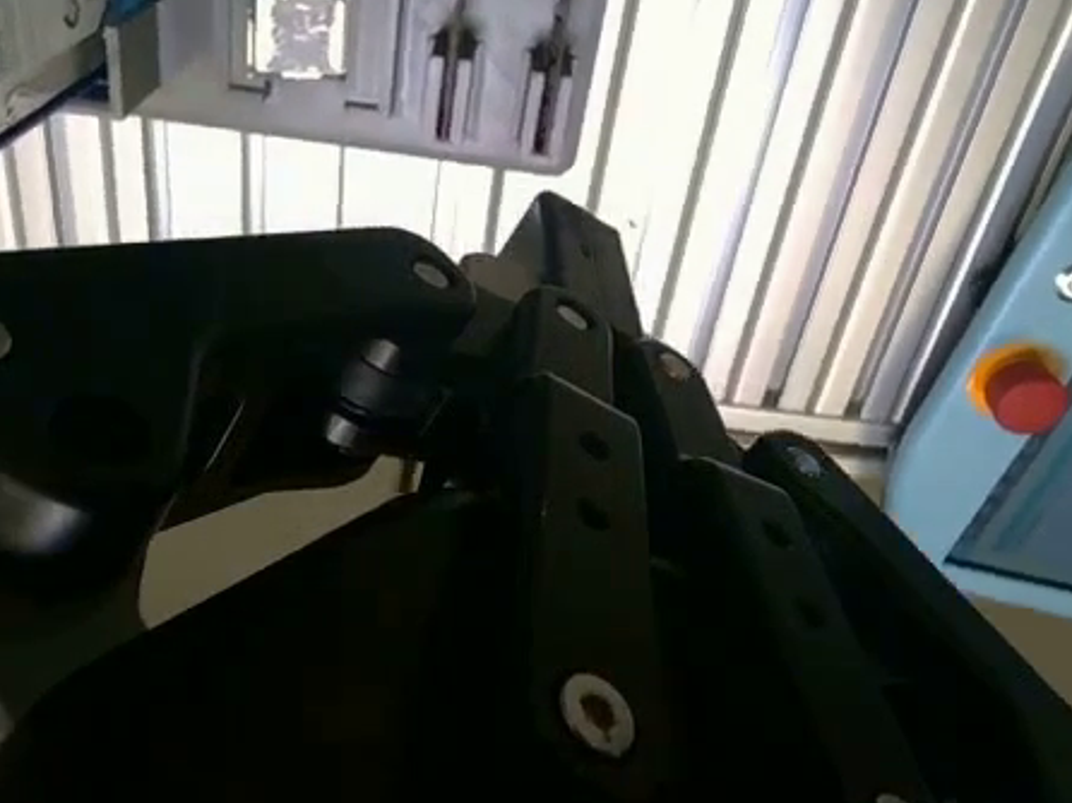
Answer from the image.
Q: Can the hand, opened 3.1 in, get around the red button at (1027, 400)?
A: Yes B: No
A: A
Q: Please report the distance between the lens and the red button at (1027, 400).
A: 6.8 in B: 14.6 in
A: B
